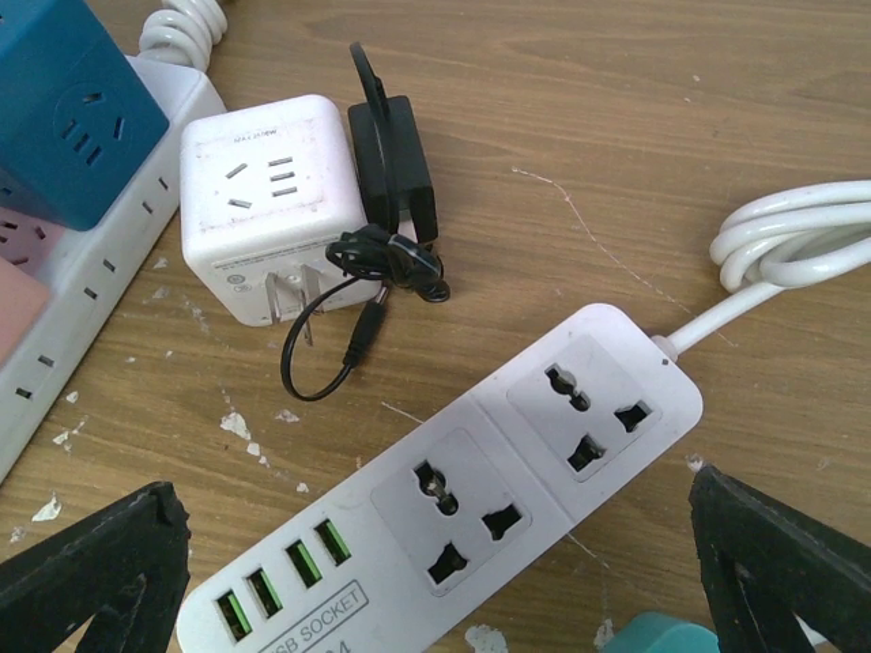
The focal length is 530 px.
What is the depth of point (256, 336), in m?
0.208
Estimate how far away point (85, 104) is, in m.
0.173
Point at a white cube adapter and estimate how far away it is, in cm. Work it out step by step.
Position in the image: (270, 193)
Edge pixels: (182, 233), (358, 193)
Size in pixels = sqrt((358 - 182)^2 + (233 - 193)^2) = 180 px
Real size: about 5.5 cm
Distance = focal length * real size / size in pixels = 530 * 5.5 / 180 = 16.2 cm
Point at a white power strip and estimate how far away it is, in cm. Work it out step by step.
Position in the image: (379, 567)
Edge pixels: (389, 449), (493, 592)
Size in pixels = sqrt((493 - 389)^2 + (592 - 449)^2) = 177 px
Real size: about 4.8 cm
Distance = focal length * real size / size in pixels = 530 * 4.8 / 177 = 14.4 cm
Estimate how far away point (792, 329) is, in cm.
19.6
